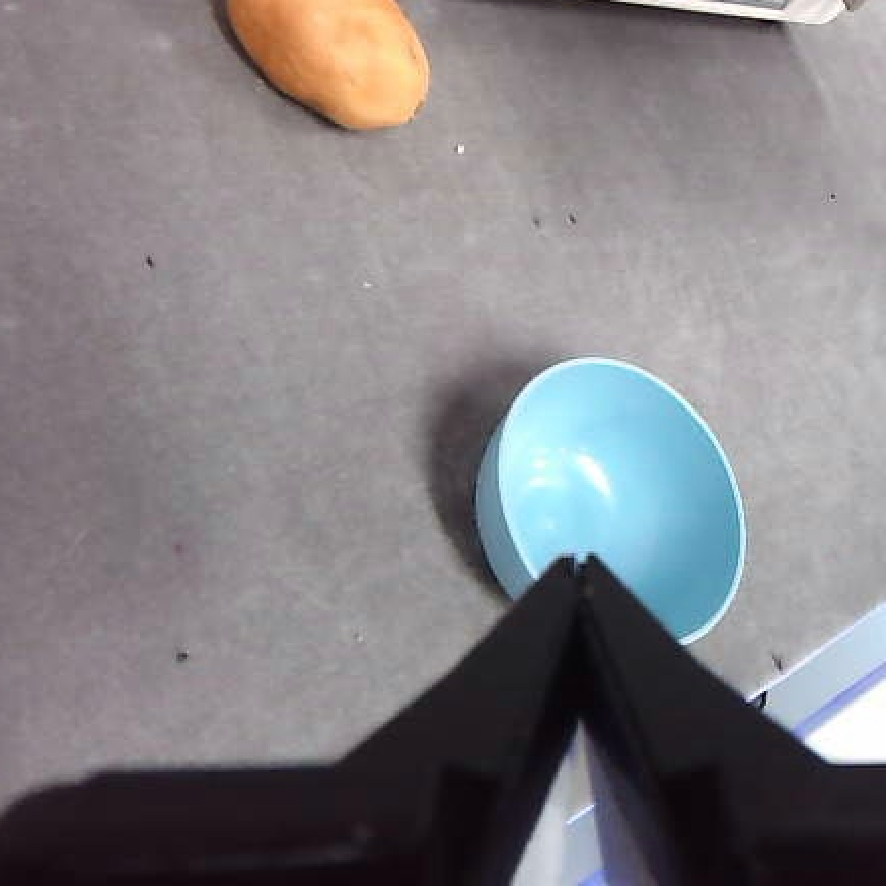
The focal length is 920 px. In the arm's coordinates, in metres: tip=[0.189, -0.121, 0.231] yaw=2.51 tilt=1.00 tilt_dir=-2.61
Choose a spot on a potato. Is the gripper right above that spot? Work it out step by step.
Potato: at (315, 19)
Spot straight below the gripper: (198, 805)
Gap right in the image ≈ -0.024 m (measured in the arm's xy plane; from this camera angle, the point appears right of the landing spot)
Gap up in the image ≈ 0.291 m
Image right, in the arm's axes = (cos(yaw), sin(yaw)) = (cos(2.51), sin(2.51)) = (-0.807, 0.590)
Image up, in the arm's axes = (-sin(yaw), cos(yaw)) = (-0.590, -0.807)
Move = gap right * image right + gap up * image up = -0.024 * (-0.807, 0.590) + 0.291 * (-0.590, -0.807) = (-0.152, -0.249) m
Target = tip + move = (0.189, -0.121) + (-0.152, -0.249) = (0.037, -0.370) m
Distance to move = sqrt((-0.152)^2 + (-0.249)^2) = 0.292 m
Lined up (within 0.02 m)? 0.292 >= 0.02, so no
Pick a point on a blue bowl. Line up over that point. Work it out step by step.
Blue bowl: at (599, 465)
Spot straight below the gripper: (198, 805)
Gap right in the image ≈ 0.141 m
Gap up in the image ≈ 0.148 m
Image right, in the arm's axes = (cos(yaw), sin(yaw)) = (cos(2.51), sin(2.51)) = (-0.807, 0.590)
Image up, in the arm's axes = (-sin(yaw), cos(yaw)) = (-0.590, -0.807)
Move = gap right * image right + gap up * image up = 0.141 * (-0.807, 0.590) + 0.148 * (-0.590, -0.807) = (-0.201, -0.036) m
Target = tip + move = (0.189, -0.121) + (-0.201, -0.036) = (-0.012, -0.157) m
Distance to move = sqrt((-0.201)^2 + (-0.036)^2) = 0.204 m
Lined up to begin with (within 0.02 m)? 0.204 >= 0.02, so no
